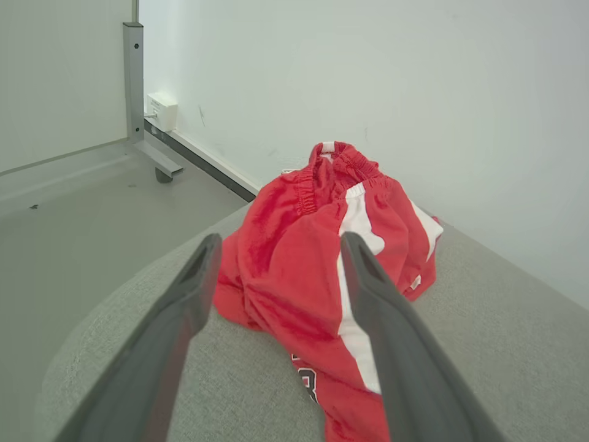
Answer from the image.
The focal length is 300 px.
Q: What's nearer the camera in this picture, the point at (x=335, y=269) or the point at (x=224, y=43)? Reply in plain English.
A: The point at (x=335, y=269), I think.
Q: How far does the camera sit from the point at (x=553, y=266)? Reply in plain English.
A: Maybe 22.8 inches.
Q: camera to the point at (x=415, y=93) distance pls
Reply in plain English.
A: 23.1 inches or so.
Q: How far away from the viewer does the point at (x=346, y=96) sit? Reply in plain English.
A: It's roughly 25.4 inches from the lens.
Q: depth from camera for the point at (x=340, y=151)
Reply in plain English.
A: Close to 13.7 inches.
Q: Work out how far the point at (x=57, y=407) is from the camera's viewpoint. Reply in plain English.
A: Roughly 7.5 inches from the viewpoint.
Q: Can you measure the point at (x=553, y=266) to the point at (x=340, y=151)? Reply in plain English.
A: Estimated: 20.8 inches.
